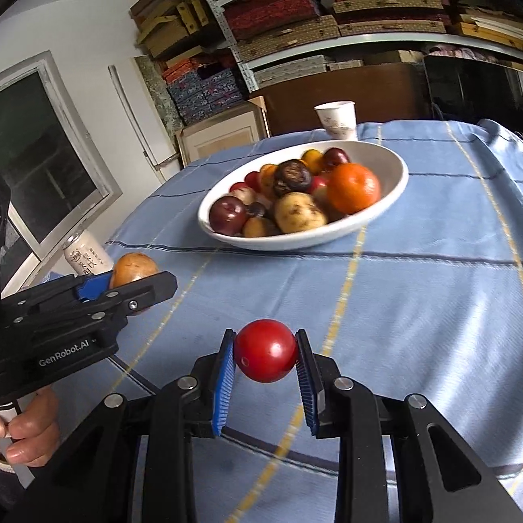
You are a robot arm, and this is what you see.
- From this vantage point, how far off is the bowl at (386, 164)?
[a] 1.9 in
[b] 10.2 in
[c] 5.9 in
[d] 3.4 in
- b
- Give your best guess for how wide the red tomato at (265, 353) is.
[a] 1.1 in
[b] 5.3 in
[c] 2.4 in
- a
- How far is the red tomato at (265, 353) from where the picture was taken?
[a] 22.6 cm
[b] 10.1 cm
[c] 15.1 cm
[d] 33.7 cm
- b
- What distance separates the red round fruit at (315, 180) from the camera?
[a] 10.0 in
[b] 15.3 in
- a
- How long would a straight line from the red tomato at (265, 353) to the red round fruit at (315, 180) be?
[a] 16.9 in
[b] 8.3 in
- b
